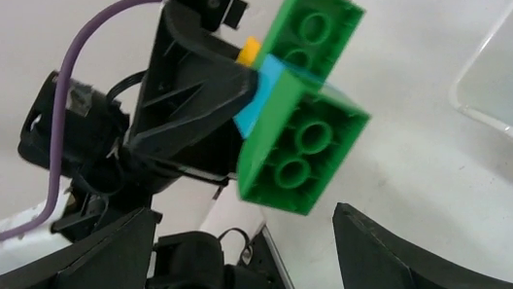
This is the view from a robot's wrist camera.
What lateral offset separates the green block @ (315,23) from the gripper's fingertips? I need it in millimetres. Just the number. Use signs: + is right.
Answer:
+29
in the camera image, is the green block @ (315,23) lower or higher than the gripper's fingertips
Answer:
higher
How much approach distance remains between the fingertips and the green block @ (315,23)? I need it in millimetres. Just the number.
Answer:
64
